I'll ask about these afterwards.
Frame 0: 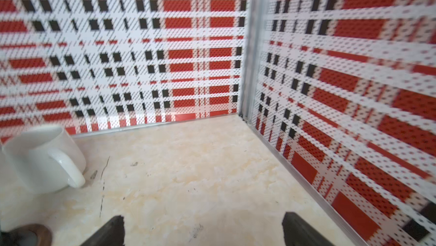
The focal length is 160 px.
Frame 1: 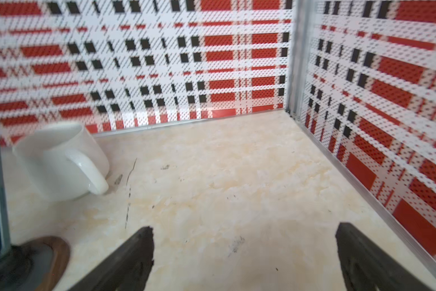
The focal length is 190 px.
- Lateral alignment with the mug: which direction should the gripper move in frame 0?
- left
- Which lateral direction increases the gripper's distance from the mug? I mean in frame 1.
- right
